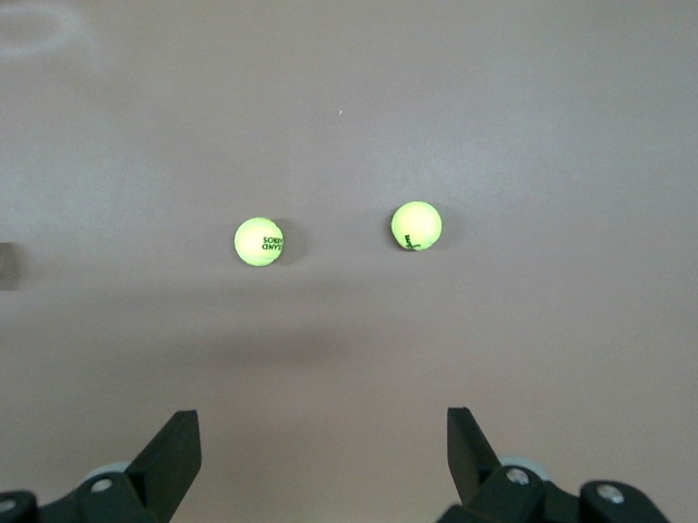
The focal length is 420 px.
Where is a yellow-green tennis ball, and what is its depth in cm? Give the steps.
Position in the image: (416, 226)
Edge pixels: (392, 226), (441, 226)
Size in the image = 441 − 392 = 49 px
Physical size ≈ 6.6 cm
Depth = focal length × physical size ÷ size in the image = 420 × 6.6 ÷ 49 = 56.6 cm
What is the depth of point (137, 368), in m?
0.660
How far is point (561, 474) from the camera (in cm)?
64.6
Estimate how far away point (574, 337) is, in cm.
62.3
